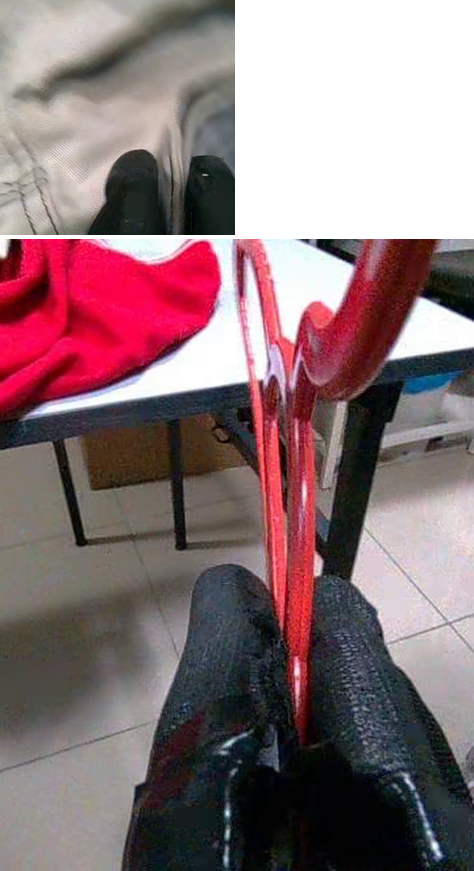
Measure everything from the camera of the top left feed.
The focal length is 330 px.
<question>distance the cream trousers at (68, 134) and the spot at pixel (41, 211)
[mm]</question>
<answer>29mm</answer>
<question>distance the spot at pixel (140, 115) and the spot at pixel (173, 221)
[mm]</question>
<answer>43mm</answer>
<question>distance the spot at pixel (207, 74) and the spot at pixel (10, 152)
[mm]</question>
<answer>75mm</answer>
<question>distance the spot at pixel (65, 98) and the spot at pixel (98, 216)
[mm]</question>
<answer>64mm</answer>
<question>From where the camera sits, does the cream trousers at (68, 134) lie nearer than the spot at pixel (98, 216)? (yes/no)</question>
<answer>no</answer>
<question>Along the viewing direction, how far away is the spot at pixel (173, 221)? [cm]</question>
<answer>7.7cm</answer>
